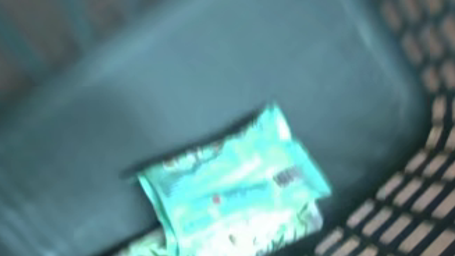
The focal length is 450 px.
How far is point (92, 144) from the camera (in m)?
0.340
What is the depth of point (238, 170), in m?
0.350
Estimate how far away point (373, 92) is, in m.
0.404
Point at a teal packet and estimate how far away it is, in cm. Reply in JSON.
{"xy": [249, 174], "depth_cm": 35.3}
